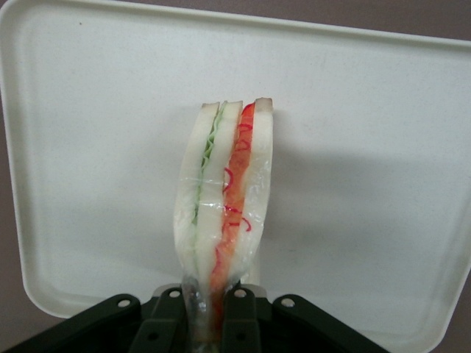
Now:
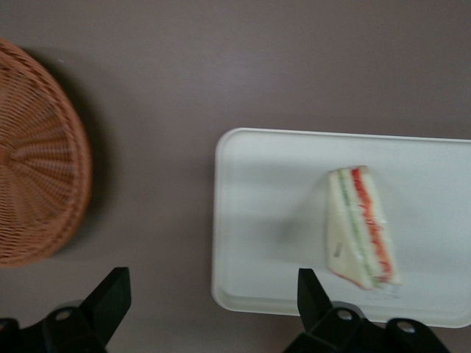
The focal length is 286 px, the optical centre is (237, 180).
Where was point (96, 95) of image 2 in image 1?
out of view
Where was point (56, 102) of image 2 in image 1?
out of view
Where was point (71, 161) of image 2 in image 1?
out of view
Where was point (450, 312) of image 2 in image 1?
[398, 335]
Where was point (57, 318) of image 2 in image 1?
on the gripper
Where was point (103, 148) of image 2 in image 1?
out of view
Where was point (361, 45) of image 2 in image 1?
out of view
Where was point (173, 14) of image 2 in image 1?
out of view
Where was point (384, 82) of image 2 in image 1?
out of view
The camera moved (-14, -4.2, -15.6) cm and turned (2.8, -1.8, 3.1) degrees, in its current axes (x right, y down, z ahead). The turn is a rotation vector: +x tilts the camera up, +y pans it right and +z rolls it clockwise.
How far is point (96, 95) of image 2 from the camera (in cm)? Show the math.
Same point in image 1: out of view, so can't triangulate
Estimated depth ≈ 37.1 cm
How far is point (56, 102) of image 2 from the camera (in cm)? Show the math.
Same point in image 1: out of view, so can't triangulate
Estimated depth ≈ 32.0 cm
